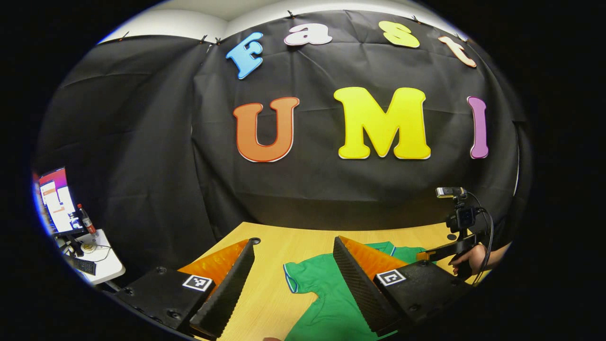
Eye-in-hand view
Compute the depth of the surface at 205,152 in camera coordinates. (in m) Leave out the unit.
0.513
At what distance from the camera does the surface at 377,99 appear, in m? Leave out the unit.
0.367
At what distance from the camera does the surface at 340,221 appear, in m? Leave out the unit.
0.481
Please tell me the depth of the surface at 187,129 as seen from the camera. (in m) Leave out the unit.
0.478
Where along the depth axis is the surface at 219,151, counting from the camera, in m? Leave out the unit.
0.508
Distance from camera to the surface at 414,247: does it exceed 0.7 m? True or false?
False.
